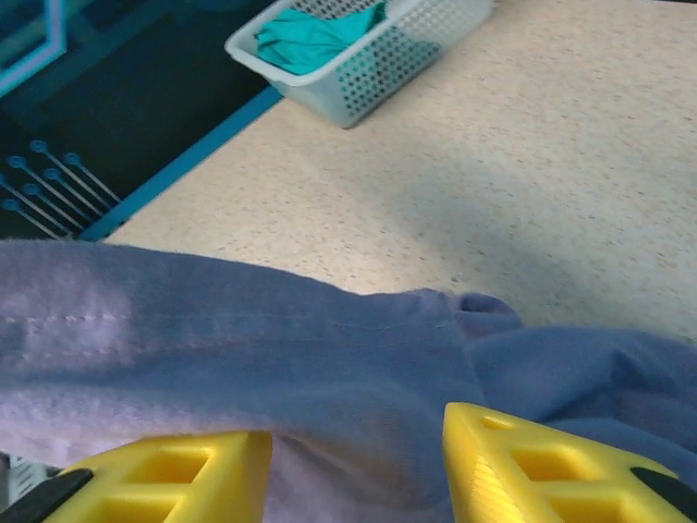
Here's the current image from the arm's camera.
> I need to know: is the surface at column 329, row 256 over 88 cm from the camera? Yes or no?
No.
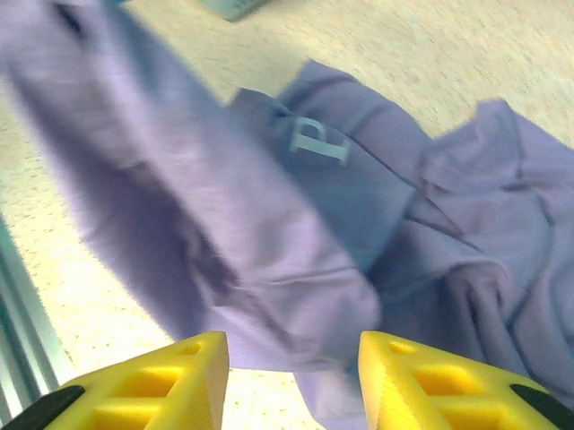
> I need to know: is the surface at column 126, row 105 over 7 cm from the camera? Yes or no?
Yes.
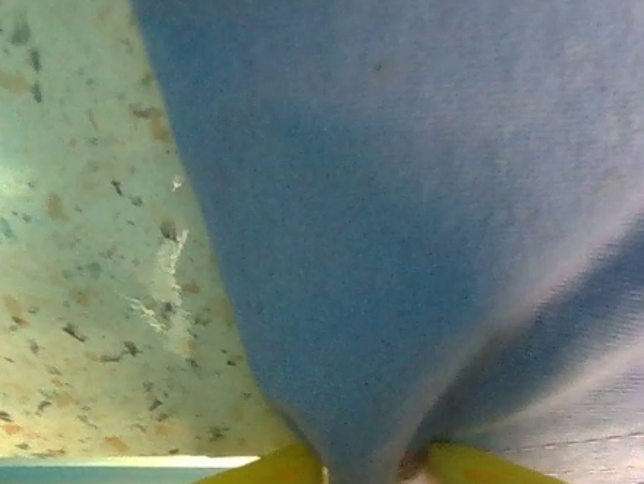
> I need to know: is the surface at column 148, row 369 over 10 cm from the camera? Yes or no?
No.
